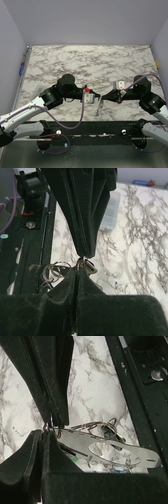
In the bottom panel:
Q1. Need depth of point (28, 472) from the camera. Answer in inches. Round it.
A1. 3 inches

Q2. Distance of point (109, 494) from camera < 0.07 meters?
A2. yes

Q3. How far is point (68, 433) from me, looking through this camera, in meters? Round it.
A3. 0.17 meters

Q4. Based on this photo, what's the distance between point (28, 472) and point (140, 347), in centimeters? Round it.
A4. 43 centimeters

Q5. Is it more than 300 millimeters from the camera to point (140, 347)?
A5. yes

